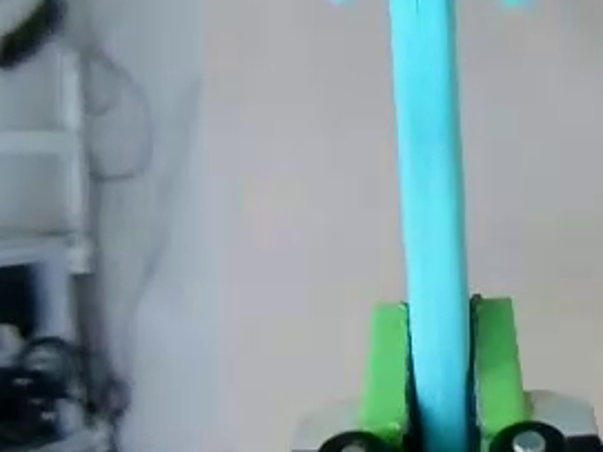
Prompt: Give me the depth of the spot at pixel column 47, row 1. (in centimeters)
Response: 217.2

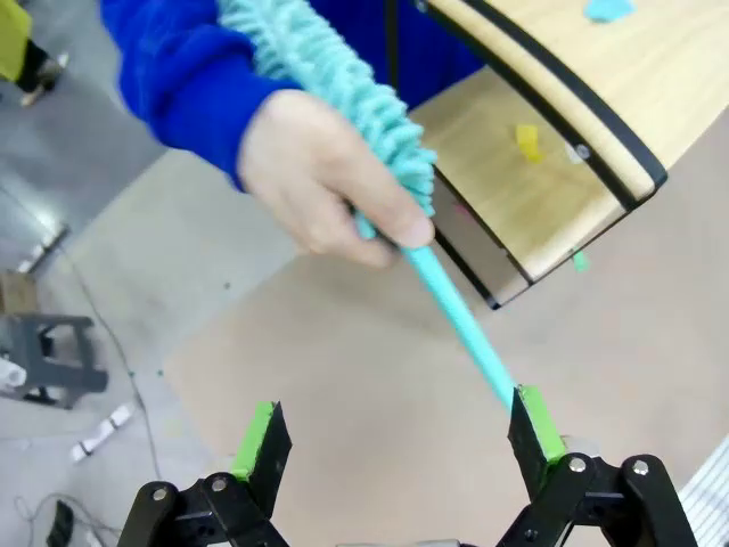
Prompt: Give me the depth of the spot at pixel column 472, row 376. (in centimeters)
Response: 47.7

